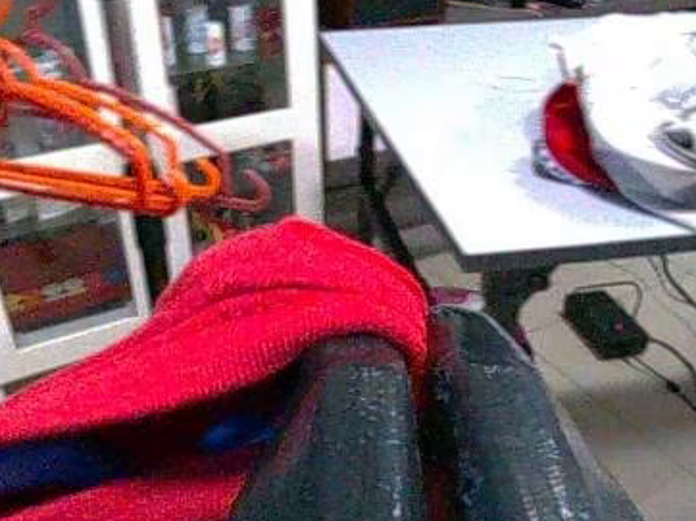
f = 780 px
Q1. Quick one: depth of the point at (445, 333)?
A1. I'd estimate 0.091 m.

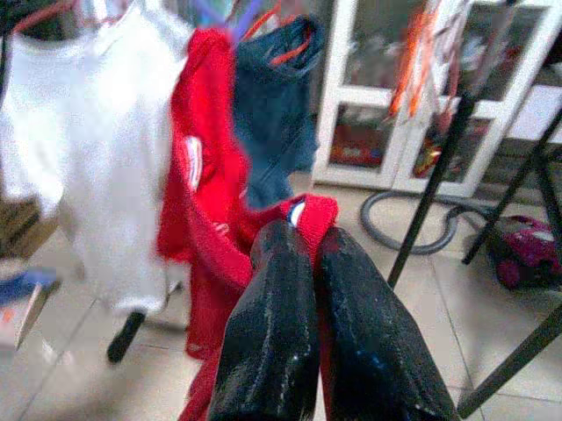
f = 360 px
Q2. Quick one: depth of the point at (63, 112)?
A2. I'd estimate 0.633 m.

